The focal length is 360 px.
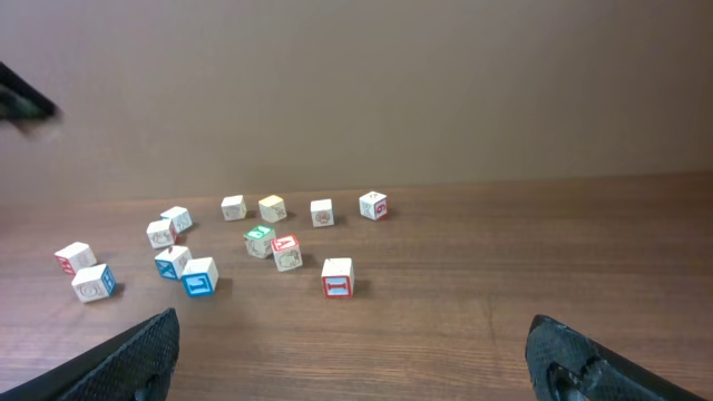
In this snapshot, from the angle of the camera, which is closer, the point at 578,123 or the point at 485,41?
the point at 485,41

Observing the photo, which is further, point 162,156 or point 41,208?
point 41,208

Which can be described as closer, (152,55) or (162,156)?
(152,55)

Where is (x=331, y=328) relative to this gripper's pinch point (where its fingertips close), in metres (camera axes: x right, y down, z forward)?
(-0.021, 0.089, 0.252)

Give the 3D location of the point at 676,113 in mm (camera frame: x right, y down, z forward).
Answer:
(477, -127, 527)

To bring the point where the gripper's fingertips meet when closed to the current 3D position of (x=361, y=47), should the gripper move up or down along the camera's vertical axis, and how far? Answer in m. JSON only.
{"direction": "up", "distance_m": 0.261}

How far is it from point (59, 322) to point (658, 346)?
581 mm

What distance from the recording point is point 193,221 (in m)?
0.592

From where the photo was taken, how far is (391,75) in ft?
1.801

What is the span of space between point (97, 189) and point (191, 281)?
45.8cm

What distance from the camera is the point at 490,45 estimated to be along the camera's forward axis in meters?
0.515

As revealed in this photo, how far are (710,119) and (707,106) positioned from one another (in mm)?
22

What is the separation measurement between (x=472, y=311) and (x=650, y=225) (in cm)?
28.0

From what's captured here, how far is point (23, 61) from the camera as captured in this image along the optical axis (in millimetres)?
604

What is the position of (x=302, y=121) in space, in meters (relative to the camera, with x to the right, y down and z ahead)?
(-0.084, -0.128, 0.598)

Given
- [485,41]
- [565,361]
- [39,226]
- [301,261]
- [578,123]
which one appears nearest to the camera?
[565,361]

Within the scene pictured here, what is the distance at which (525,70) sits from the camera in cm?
52.5

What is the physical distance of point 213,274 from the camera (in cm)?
41.5

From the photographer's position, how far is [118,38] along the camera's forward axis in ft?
1.868

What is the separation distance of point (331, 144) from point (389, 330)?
355 millimetres

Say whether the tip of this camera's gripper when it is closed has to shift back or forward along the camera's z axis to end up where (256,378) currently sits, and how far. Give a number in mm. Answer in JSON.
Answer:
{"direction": "forward", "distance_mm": 208}

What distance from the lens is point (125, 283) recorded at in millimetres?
450

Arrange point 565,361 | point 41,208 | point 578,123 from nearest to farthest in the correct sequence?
1. point 565,361
2. point 578,123
3. point 41,208

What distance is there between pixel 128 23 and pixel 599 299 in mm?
724

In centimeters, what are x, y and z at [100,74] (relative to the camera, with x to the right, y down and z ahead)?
(-42.3, -21.0, 59.9)

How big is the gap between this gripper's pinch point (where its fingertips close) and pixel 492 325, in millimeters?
277

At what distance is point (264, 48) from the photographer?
55.2 centimetres
